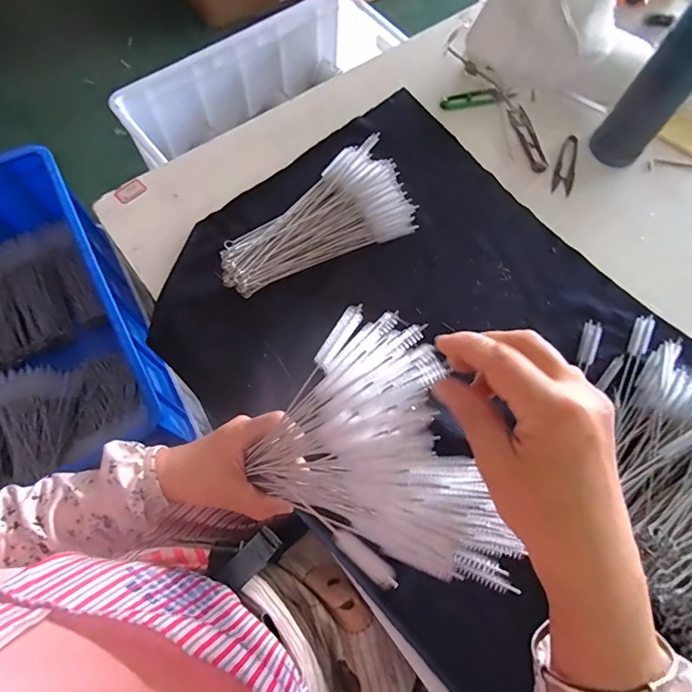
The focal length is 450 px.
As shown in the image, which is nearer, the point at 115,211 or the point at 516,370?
the point at 516,370

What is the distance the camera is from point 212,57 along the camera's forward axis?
3.084 feet

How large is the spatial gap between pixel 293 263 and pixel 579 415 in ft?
1.271

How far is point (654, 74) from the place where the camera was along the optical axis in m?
0.526

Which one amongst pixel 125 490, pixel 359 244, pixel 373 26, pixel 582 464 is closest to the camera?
pixel 582 464

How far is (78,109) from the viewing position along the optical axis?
62.12 inches

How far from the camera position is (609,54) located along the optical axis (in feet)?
2.082

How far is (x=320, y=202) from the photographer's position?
1.751ft

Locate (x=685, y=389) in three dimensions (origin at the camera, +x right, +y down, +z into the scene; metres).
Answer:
(0.367, 0.048, 0.487)

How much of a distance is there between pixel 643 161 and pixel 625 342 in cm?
28.4

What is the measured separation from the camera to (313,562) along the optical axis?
0.478 m

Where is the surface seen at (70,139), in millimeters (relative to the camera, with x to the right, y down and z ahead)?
(-994, -745, 1624)

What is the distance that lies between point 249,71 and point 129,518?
0.994 meters

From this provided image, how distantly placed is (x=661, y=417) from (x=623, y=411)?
0.116ft

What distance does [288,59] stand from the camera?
1.044 m

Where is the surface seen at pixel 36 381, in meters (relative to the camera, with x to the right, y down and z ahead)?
(-0.551, 0.063, 0.803)

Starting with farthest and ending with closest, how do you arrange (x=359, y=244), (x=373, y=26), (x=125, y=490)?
(x=373, y=26) → (x=359, y=244) → (x=125, y=490)

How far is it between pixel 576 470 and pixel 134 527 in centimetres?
33.4

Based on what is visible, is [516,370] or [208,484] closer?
[516,370]

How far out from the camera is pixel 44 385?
80.7 cm

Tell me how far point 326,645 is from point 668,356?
0.476 metres

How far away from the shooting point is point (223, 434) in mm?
363

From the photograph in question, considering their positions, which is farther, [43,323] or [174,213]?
[43,323]
